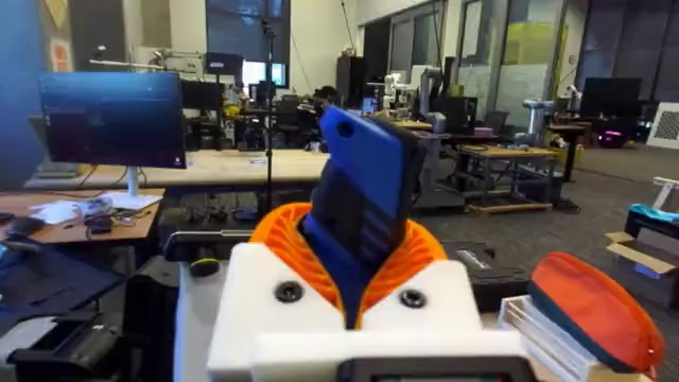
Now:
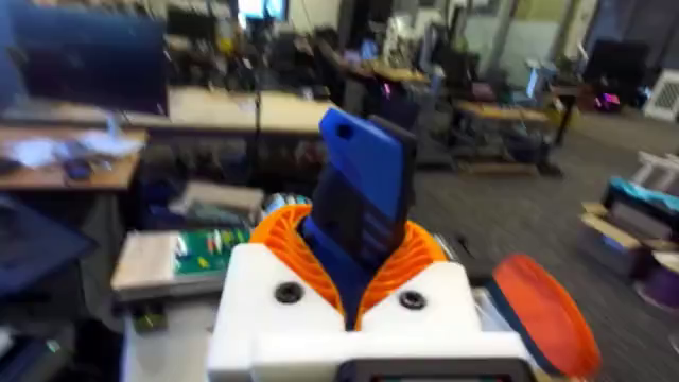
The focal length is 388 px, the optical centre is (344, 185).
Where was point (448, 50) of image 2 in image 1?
[446, 98]
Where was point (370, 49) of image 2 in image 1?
[371, 104]
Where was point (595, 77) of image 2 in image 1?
[593, 114]
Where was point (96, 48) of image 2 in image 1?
[117, 109]
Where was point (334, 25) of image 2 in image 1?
[333, 86]
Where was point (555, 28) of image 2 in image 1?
[546, 69]
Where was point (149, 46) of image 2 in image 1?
[164, 100]
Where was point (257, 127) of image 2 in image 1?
[268, 177]
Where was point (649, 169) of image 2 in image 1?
[667, 192]
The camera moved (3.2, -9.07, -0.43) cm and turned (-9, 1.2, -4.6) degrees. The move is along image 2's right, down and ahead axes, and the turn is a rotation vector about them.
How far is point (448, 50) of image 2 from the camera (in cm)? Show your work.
Same point in image 1: (446, 98)
Lens distortion: small
Without the rotation = (446, 98) rotated by (9, -1.2, 4.6) degrees = (451, 41)
Parallax in y = 41 − 50 = -9 px, too small to triangulate
Estimated depth ≈ 399.2 cm
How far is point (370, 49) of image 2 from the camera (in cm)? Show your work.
Same point in image 1: (371, 104)
Lens distortion: small
Without the rotation = (371, 104) rotated by (9, -1.2, 4.6) degrees = (373, 40)
Parallax in y = 40 − 49 = -9 px, too small to triangulate
Estimated depth ≈ 484.4 cm
